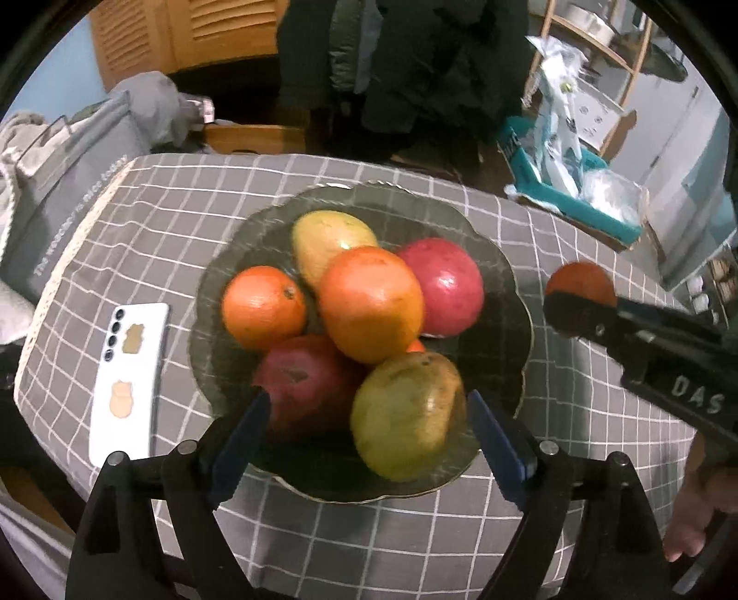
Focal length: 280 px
- How do the spot at [500, 320] and the spot at [229, 316] compare, which is closer to the camera? Answer in a sentence.
- The spot at [229, 316] is closer to the camera.
- distance camera the spot at [242, 282]
No need to be exact. Answer in a sentence.
- I'd say 7 inches.
- Judge whether the spot at [124, 310] lies more than 20 inches away from the camera. (yes/no)
- no
